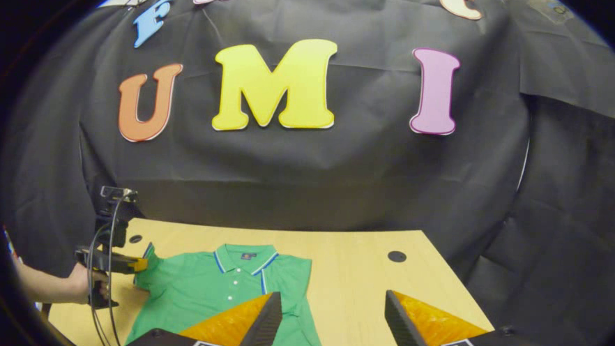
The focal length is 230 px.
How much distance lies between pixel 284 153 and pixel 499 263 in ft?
2.992

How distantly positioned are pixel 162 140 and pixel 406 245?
2.863 ft

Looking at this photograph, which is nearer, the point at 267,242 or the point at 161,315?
the point at 161,315

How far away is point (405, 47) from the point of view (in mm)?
513

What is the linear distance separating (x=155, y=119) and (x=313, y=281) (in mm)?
745

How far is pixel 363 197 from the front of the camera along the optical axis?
64.5 cm

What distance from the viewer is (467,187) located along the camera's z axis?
0.593m

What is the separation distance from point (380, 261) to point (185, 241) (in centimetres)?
59.9

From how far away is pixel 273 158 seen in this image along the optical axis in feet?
2.048

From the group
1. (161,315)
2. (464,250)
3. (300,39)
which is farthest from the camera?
(464,250)

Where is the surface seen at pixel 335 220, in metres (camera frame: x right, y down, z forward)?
(0.086, 0.170, 0.678)

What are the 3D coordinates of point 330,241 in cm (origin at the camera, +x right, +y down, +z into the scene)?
(6.6, 22.9, 63.1)

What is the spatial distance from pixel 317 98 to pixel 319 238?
0.463 meters

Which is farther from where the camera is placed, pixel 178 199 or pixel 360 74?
pixel 178 199

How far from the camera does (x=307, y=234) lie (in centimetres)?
67.5

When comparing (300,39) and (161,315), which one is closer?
(161,315)

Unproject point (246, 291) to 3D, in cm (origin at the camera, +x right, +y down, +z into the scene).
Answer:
(-14.4, 29.0, 41.4)

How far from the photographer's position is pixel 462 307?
0.307 m

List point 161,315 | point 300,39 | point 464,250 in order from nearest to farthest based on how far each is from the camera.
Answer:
point 161,315
point 300,39
point 464,250

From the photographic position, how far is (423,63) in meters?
0.510

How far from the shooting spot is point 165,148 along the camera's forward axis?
0.631 metres

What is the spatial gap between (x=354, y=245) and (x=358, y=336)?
0.332 m

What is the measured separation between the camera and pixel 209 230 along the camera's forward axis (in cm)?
68.1
